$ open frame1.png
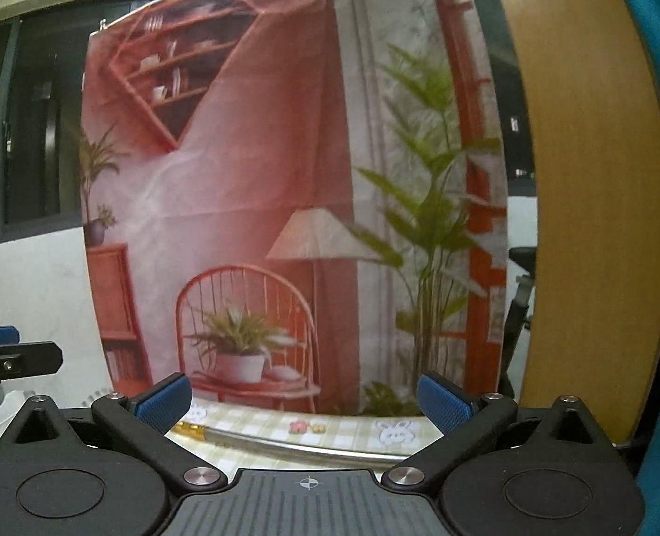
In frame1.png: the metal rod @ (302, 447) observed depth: 57 centimetres
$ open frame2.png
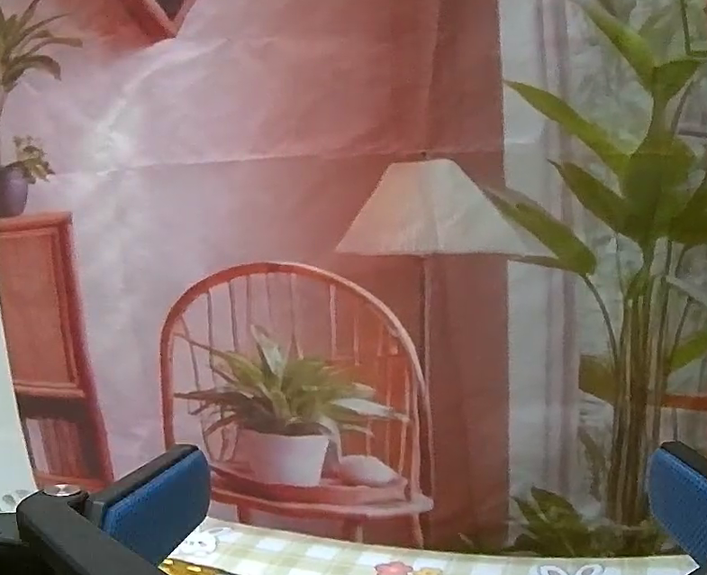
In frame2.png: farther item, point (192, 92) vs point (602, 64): point (192, 92)
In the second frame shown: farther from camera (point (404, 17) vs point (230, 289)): point (230, 289)
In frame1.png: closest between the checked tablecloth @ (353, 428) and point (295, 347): the checked tablecloth @ (353, 428)
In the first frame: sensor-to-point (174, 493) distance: 5 centimetres
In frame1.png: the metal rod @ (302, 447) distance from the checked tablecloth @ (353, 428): 14 centimetres
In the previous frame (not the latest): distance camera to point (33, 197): 126 centimetres
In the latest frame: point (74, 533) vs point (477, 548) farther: point (477, 548)
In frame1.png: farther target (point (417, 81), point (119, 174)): point (119, 174)
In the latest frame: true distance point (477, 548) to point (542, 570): 27 centimetres
